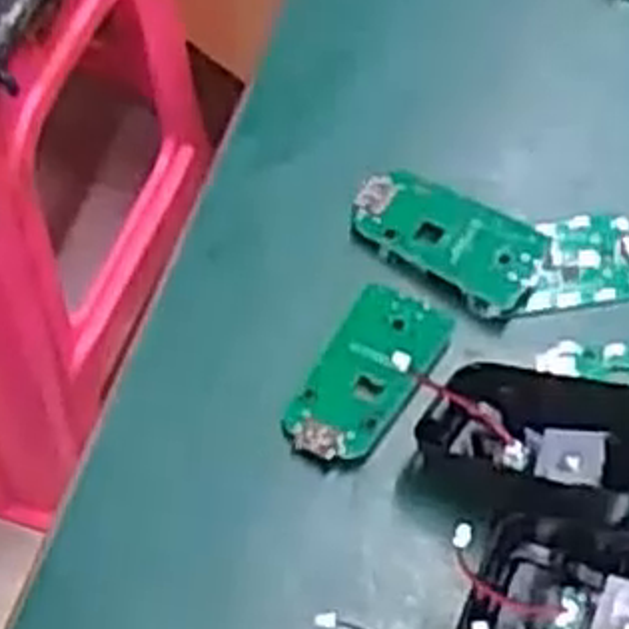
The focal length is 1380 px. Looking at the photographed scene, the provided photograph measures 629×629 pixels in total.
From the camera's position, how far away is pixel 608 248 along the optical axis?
0.458 metres

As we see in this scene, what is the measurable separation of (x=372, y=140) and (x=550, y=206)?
65mm

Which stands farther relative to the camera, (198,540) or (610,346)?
(610,346)

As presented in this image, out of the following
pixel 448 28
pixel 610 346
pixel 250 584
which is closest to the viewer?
pixel 250 584

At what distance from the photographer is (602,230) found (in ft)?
1.505

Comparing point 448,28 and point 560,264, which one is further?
point 448,28

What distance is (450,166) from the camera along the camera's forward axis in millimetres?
472

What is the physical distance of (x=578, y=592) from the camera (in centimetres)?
38.8

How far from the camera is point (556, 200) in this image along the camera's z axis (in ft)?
1.523

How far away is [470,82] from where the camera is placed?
500mm

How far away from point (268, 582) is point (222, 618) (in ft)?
0.058

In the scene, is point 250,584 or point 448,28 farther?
point 448,28

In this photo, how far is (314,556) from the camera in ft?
1.320

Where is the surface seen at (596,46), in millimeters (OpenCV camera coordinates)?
(102, -97, 513)

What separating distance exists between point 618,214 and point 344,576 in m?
0.156

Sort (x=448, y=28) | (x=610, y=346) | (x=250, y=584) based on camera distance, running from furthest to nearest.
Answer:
(x=448, y=28), (x=610, y=346), (x=250, y=584)

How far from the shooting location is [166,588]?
15.35 inches

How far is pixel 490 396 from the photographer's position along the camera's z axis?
0.418 meters

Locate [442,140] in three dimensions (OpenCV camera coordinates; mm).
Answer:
(44, -59, 481)

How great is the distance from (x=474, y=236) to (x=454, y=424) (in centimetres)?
7.0

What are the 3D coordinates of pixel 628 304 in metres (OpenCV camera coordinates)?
(0.101, -0.003, 0.450)

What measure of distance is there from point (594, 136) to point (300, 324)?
0.430 feet

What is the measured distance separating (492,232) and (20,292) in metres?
0.573
